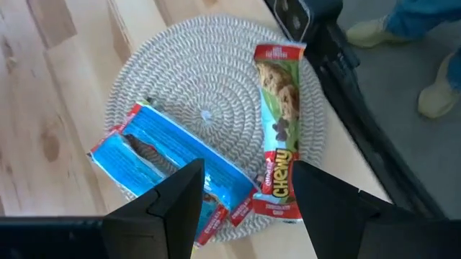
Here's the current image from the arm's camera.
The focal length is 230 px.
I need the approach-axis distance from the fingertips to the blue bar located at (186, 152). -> 0.072 m
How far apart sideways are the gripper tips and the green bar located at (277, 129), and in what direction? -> right 0.023 m
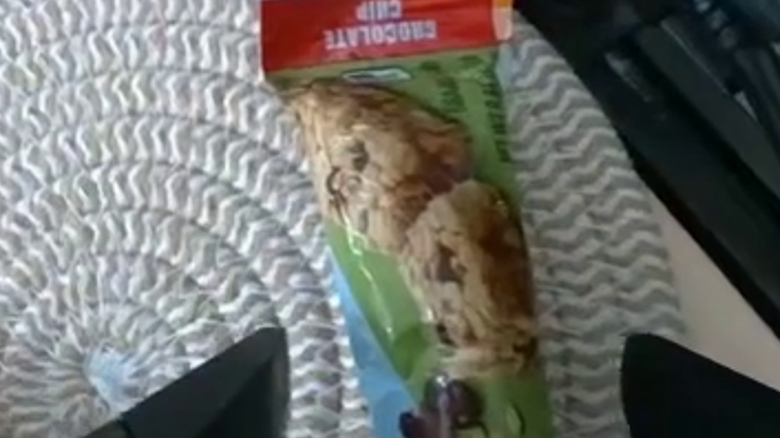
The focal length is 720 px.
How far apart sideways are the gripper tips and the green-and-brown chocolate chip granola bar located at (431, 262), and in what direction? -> left 0.006 m
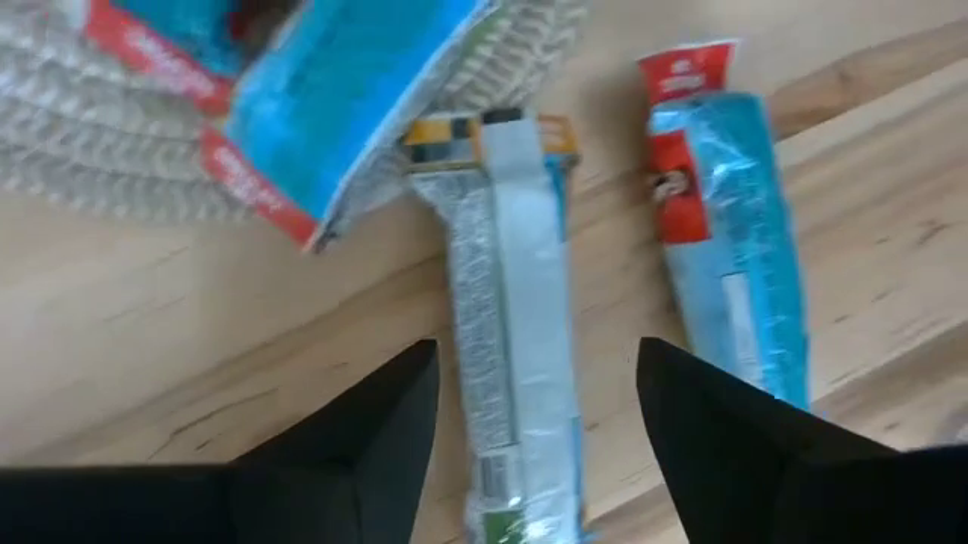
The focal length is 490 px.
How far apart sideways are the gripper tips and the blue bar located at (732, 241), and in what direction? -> right 0.050 m
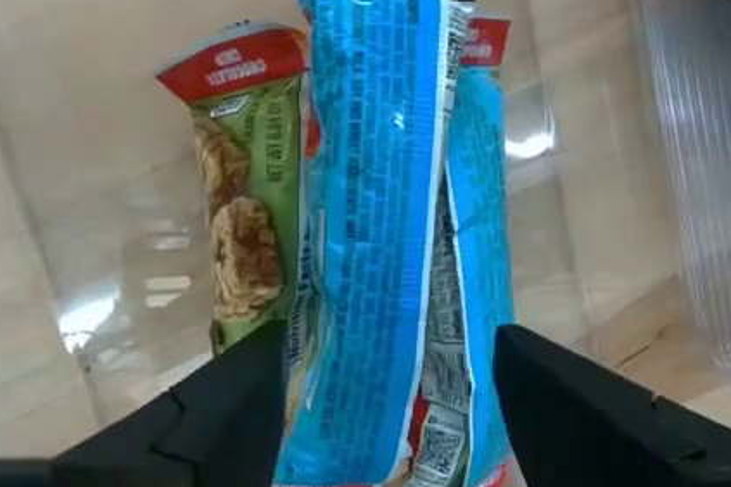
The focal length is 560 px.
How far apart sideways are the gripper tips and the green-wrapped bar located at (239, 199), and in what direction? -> left 0.037 m
